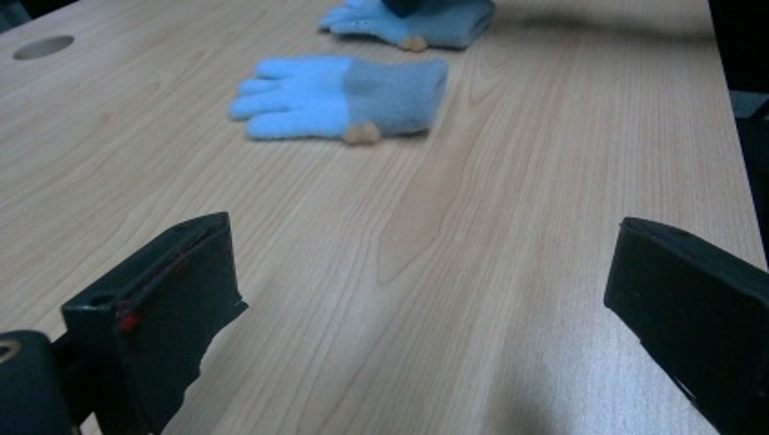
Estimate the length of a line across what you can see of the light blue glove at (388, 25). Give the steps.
Real span ≈ 12.9 cm
Edge pixels: (320, 25), (486, 25)
Apparent span = 486 − 320 = 166 px
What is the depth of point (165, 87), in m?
0.276
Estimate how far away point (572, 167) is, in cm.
18.3
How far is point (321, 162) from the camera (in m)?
0.203
